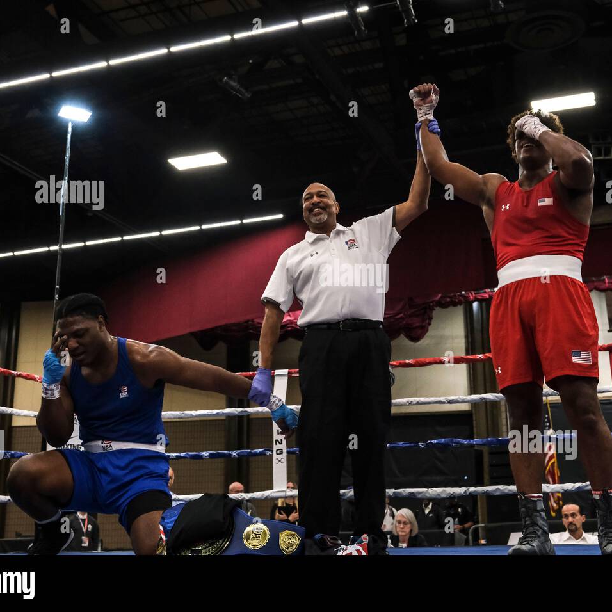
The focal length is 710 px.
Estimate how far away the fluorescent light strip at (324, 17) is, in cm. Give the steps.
Edge pixels: (301, 22), (347, 12)
Actual span ≈ 33.0 cm
Span in the image = √((347 - 301)² + (22 - 12)²) = 47 px
Distance = focal length · actual span / span in the image = 710 · 33.0 / 47 = 498.5 cm
